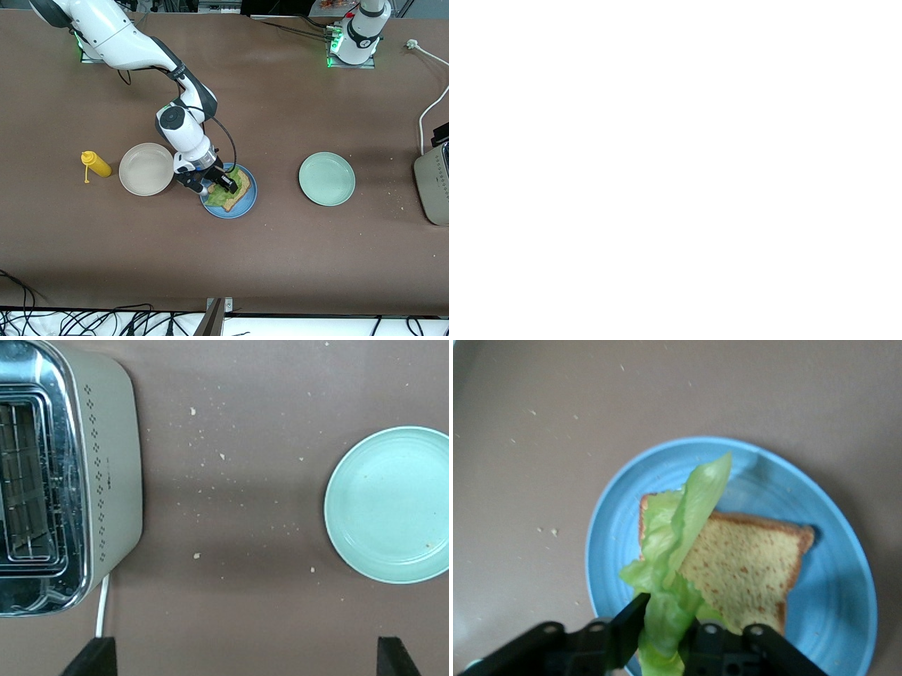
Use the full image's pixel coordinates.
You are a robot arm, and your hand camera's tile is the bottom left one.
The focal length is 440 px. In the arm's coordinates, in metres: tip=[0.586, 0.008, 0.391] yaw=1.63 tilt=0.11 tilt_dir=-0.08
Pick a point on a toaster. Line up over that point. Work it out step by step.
Toaster: pixel (22, 487)
Going straight down, the gripper lands at: (272, 467)
Gap right in the picture ~ -0.220 m
Gap up in the picture ~ 0.014 m (measured parallel to the ground, though from here the point appears below the landing spot)
Picture right, in the arm's axes = (cos(yaw), sin(yaw)) = (cos(1.63), sin(1.63)) = (-0.059, 0.998)
Picture up, in the arm's axes = (-sin(yaw), cos(yaw)) = (-0.998, -0.059)
Move = gap right * picture right + gap up * picture up = -0.220 * (-0.059, 0.998) + 0.014 * (-0.998, -0.059) = (-0.001, -0.220) m
Goal = tip + move = (0.586, 0.008) + (-0.001, -0.220) = (0.585, -0.212) m
Length of the move = sqrt((-0.001)**2 + (-0.220)**2) = 0.220 m
Lined up to begin with (within 0.02 m)? 0.220 >= 0.02, so no
